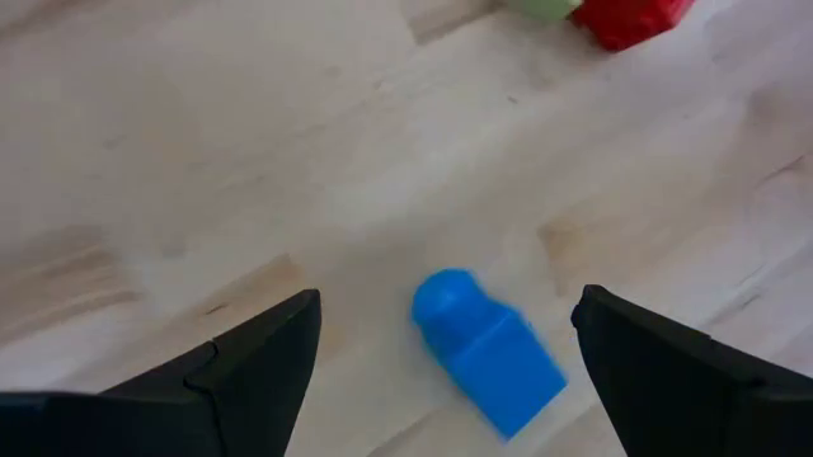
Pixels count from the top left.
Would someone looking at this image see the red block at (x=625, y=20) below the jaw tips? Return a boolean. False
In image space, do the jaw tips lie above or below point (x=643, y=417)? Above
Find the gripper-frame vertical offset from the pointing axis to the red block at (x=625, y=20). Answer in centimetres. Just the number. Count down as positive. -7.9
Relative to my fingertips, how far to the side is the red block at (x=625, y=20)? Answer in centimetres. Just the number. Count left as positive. -7.4
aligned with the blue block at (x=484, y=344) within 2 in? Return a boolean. True
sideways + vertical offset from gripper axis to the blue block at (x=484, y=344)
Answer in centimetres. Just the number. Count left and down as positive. [-1.5, 2.9]
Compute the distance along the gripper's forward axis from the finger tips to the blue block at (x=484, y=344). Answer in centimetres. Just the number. 2.3
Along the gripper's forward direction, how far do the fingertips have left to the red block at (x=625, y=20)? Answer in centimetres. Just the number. 8.1
